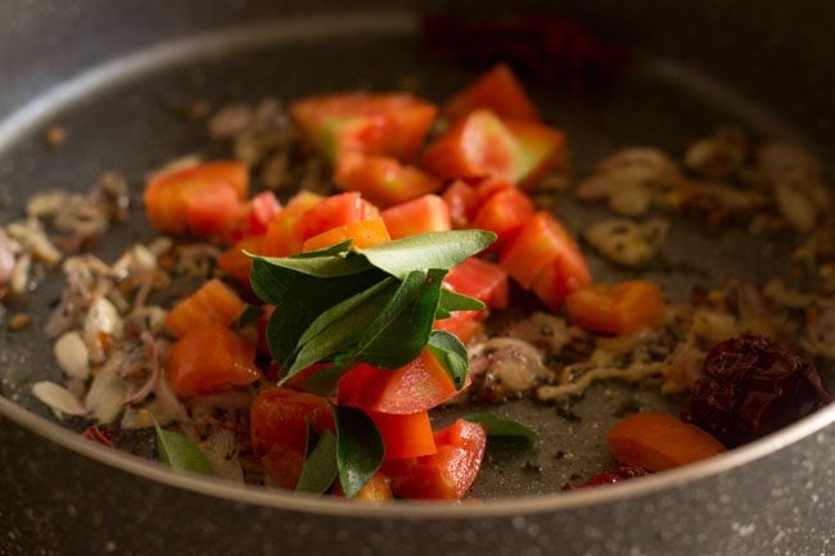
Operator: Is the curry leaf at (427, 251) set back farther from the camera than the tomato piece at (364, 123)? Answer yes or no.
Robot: no
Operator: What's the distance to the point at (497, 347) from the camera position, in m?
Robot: about 0.498 m
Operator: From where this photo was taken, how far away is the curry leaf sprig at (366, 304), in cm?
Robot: about 43.7 cm
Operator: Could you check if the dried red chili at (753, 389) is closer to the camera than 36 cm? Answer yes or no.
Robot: no
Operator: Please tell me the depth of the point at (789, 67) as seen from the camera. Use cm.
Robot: about 59.2 cm
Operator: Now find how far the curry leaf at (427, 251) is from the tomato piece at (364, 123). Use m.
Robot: about 0.126 m
